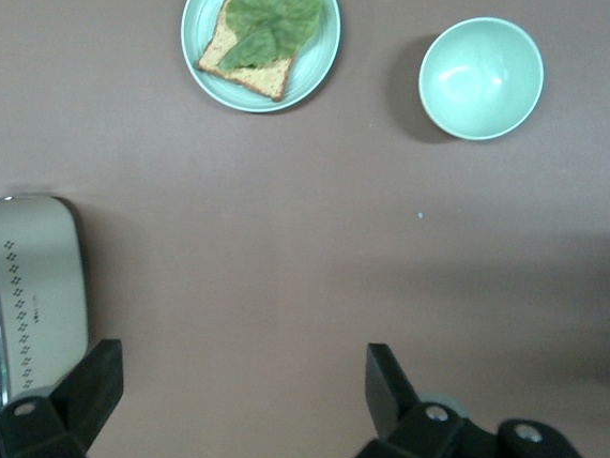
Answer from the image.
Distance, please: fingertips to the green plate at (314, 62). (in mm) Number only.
441
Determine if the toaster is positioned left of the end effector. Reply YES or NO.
YES
